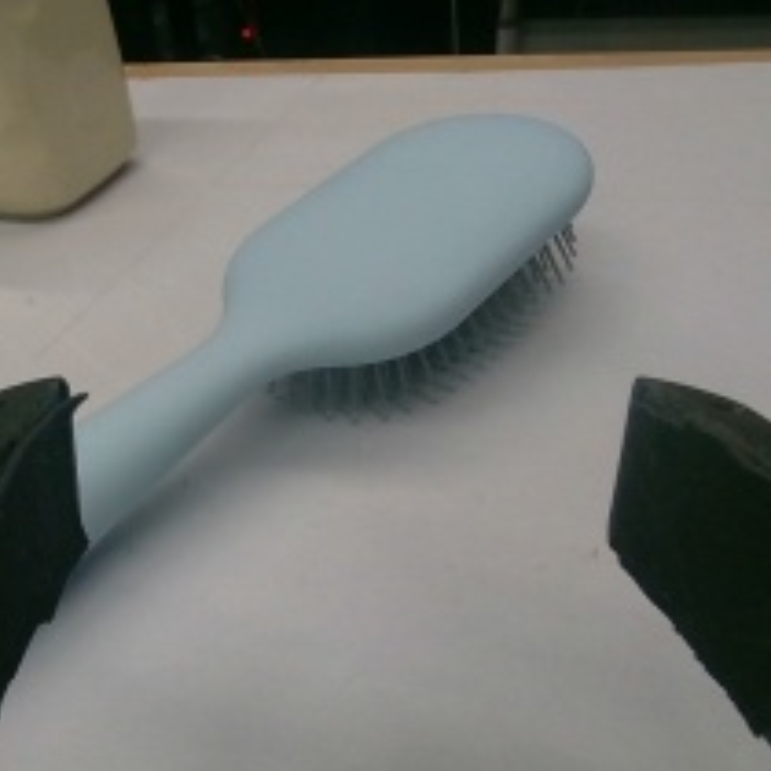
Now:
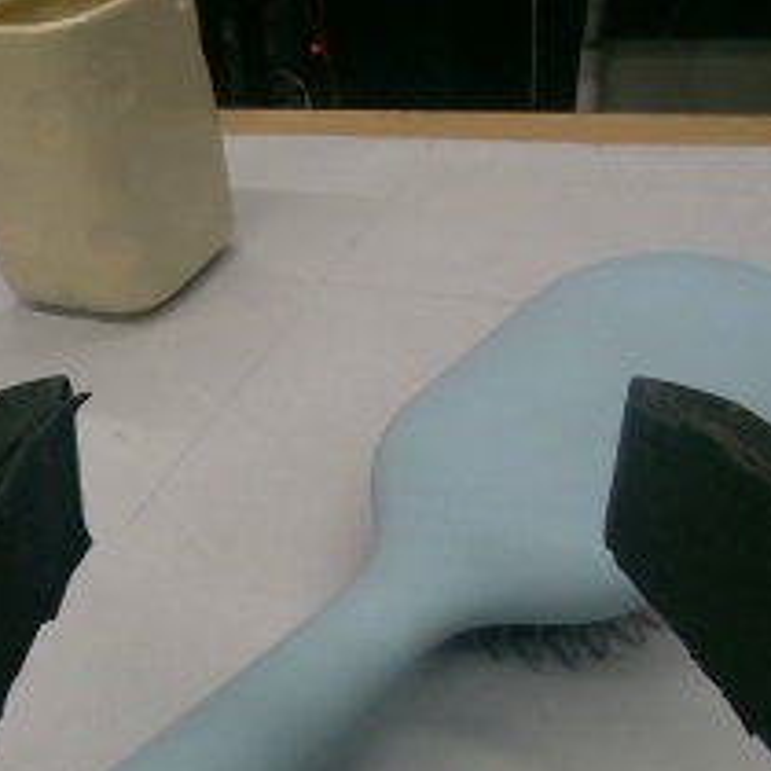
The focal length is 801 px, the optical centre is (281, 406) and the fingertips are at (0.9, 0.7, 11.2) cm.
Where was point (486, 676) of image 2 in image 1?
[317, 431]
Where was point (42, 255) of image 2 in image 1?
out of view
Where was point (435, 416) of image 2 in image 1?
[277, 234]
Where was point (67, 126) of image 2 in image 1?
out of view
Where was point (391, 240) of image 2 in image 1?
[276, 151]
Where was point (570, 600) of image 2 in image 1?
[367, 342]
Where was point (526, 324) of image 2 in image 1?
[357, 169]
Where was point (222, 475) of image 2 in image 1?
[116, 321]
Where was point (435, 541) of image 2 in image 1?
[265, 310]
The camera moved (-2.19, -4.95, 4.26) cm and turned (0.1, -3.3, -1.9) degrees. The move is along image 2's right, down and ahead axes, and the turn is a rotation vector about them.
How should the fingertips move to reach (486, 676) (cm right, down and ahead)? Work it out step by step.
Match in image 1: (317, 431)
Lens distortion: small
Corrected for the turn = (317, 431) rotated by (-0.1, 3.3, 1.9) degrees = (363, 434)
Shift in y = 434 - 676 = -242 px
Pixels from centre = 434 - 406 = 28 px
Depth = (focal length * move down - pixels from centre * move ahead) / shift = (801 * (-4.95) - 28 * 4.26) / (-242) = (-3964.95 - 119.28) / (-242) = -4084.23 / (-242) = 16.9 cm
Right of the camera = (x - centre x) * depth / focal length = (486 - 281) * 16.9 / 801 = 4.3 cm
Down from the camera = (y - centre y) * depth / focal length = (676 - 406) * 16.9 / 801 = 5.7 cm
Offset = (right, down, depth) - fingertips = (4.3, 5.7, 16.9) - (0.9, 0.7, 11.2) = (3.4, 5.0, 5.7) cm
Is that point where the fingertips would close? no
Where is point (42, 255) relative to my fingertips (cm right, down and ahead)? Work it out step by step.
Match in image 1: out of view, so can't triangulate
Depth ~ 29.3 cm
Right of the camera = (x - centre x) * depth / focal length = (42 - 281) * 29.3 / 801 = -8.7 cm
Down from the camera = (y - centre y) * depth / focal length = (255 - 406) * 29.3 / 801 = -5.5 cm
Offset = (right, down, depth) - fingertips = (-8.7, -5.5, 29.3) - (0.9, 0.7, 11.2) = (-9.6, -6.2, 18.1) cm
Is that point where the fingertips would close? no
